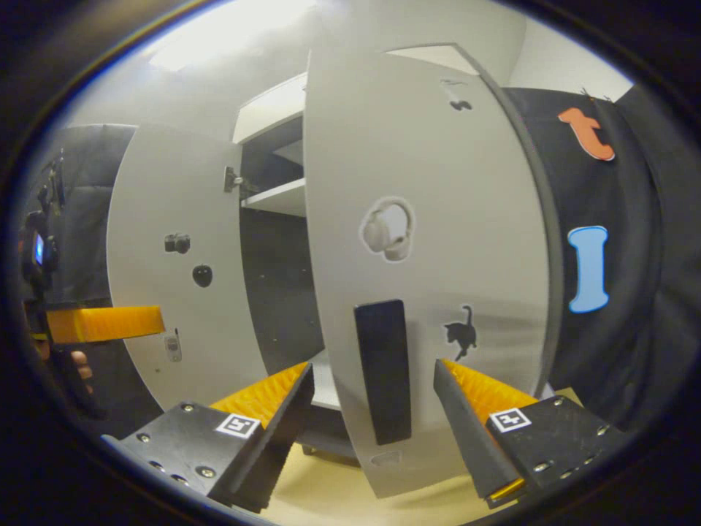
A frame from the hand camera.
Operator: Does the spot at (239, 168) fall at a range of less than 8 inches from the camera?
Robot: No.
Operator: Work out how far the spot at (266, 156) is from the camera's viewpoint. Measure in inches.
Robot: 20.4 inches.
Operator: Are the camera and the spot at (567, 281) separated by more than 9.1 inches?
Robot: Yes.
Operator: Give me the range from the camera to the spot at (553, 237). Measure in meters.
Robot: 0.200 meters.
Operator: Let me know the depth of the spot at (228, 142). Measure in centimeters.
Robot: 40.7 centimeters.
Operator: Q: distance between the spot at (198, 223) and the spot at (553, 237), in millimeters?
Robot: 545 millimeters.
